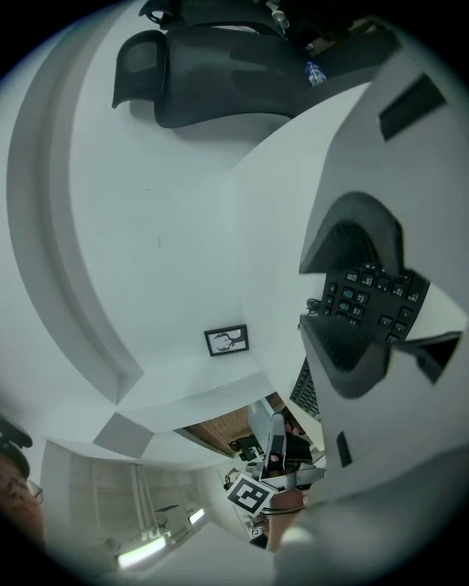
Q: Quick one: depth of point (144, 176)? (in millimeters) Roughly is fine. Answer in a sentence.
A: Looking through the camera, point (144, 176) is about 312 millimeters away.
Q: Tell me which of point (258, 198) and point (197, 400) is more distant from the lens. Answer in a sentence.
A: For point (258, 198) versus point (197, 400), the deeper object is point (197, 400).
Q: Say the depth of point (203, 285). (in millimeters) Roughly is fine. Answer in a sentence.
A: Looking through the camera, point (203, 285) is about 530 millimeters away.
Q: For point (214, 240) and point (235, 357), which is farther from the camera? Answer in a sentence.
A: Measured from the camera, the farther of point (214, 240) and point (235, 357) is point (235, 357).
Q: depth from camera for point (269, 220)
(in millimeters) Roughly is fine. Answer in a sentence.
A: Seen from the camera, point (269, 220) lies at a depth of 310 millimeters.
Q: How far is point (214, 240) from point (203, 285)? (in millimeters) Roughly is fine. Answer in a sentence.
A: distance from point (214, 240) to point (203, 285) is roughly 174 millimeters
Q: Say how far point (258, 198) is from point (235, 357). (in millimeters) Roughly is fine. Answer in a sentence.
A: The distance of point (258, 198) from point (235, 357) is about 674 millimeters.
